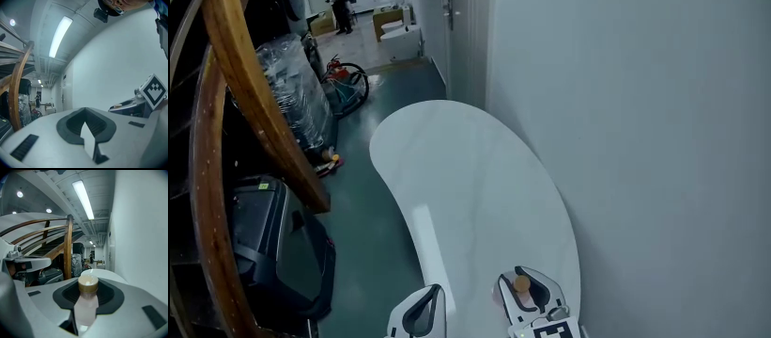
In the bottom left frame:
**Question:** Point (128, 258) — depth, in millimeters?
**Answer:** It's about 404 millimeters away.

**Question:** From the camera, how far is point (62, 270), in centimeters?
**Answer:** Its depth is about 152.6 centimeters.

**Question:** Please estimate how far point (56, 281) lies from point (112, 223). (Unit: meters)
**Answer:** Roughly 1.695 meters.

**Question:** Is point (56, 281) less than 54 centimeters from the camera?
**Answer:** No.

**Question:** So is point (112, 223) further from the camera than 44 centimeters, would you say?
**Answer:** Yes.

